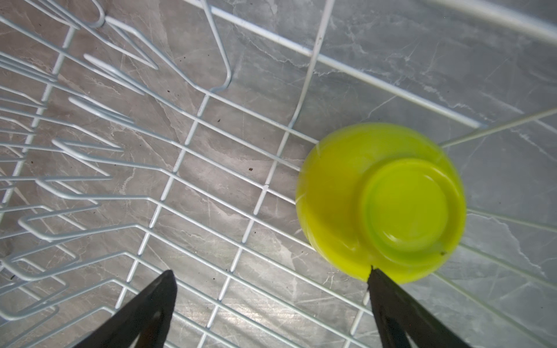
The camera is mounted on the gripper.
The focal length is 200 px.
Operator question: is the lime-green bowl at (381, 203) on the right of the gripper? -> yes
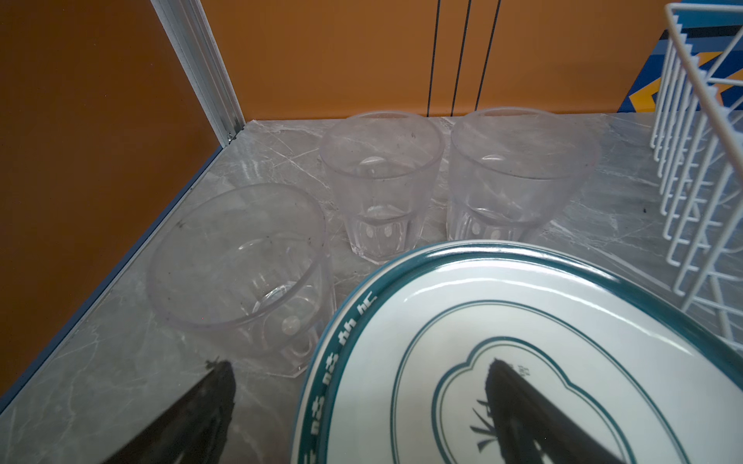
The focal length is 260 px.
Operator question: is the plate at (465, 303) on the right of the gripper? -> yes
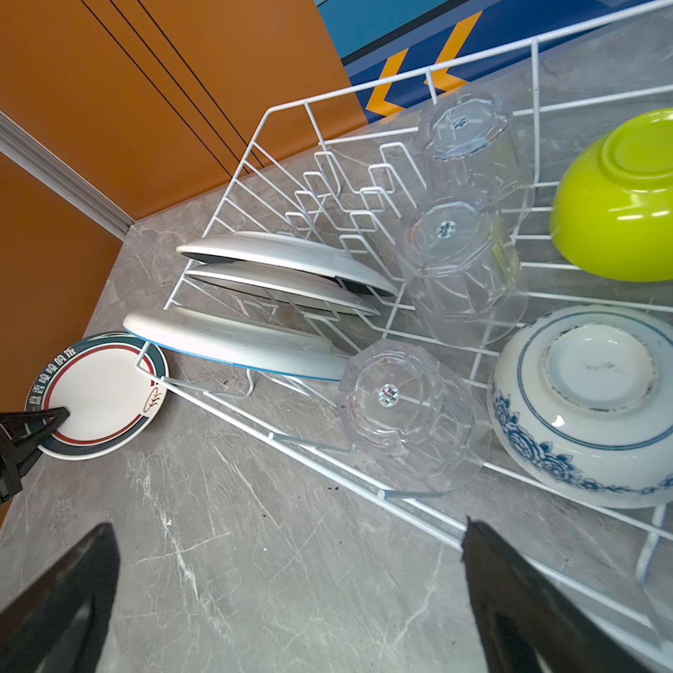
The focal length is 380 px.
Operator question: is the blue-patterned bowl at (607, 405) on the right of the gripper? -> yes
